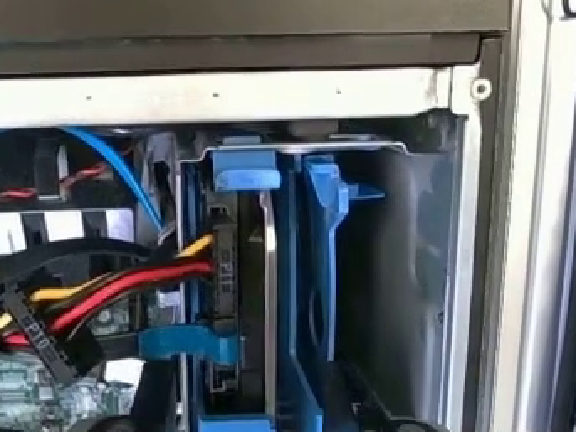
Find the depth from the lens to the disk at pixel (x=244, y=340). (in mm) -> around 184 mm
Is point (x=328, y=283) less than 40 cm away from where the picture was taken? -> yes
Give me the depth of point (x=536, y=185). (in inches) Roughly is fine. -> around 14 in
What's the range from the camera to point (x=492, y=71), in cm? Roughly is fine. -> around 16 cm
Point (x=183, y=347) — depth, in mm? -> around 171 mm
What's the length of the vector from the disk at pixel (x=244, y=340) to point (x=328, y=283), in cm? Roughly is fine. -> around 4 cm
